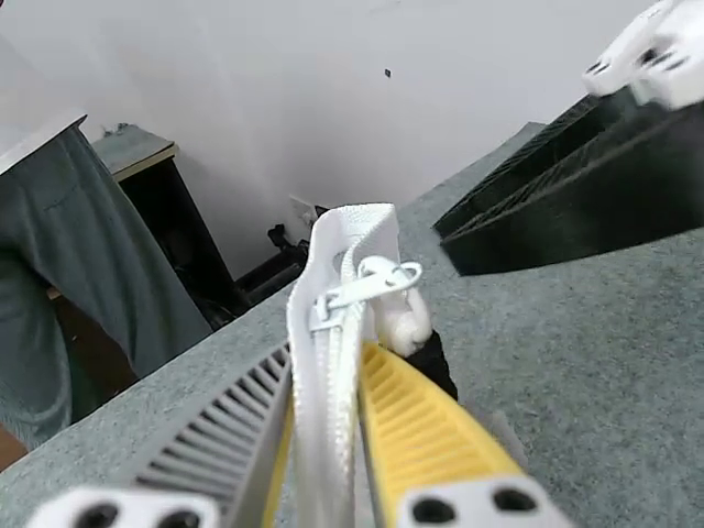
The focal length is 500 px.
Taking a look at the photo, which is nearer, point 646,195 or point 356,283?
point 646,195

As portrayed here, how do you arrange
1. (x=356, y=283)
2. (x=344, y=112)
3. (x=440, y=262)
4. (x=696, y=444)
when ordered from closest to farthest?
(x=356, y=283) < (x=696, y=444) < (x=440, y=262) < (x=344, y=112)

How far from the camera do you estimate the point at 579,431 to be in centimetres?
37.6

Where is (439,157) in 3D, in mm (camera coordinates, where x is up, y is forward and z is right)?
(219, 1081, 214)

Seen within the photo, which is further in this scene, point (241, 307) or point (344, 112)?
point (241, 307)

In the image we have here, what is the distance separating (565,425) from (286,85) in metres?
1.231

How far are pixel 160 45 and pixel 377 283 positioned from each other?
175.5 cm

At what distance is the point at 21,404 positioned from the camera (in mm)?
855

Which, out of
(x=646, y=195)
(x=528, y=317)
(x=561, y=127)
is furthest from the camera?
(x=528, y=317)

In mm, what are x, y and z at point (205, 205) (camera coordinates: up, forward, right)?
(197, 1830, -497)

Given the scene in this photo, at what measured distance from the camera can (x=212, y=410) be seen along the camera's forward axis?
97 millimetres

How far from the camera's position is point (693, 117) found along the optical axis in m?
0.094

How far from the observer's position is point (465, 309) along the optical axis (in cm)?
51.8

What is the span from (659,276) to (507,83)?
0.489 m

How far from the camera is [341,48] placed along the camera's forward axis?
1.150 m

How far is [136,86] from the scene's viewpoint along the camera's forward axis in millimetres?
1664

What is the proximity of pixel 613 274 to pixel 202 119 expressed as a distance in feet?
5.000

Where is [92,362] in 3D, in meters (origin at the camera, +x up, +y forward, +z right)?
(-0.214, 1.038, -0.513)

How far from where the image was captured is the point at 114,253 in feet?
3.033

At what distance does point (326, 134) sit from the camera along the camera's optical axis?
1.384 meters

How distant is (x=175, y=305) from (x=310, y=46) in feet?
2.312

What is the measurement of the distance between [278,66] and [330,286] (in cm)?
136.9

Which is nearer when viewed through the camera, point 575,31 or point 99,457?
point 99,457
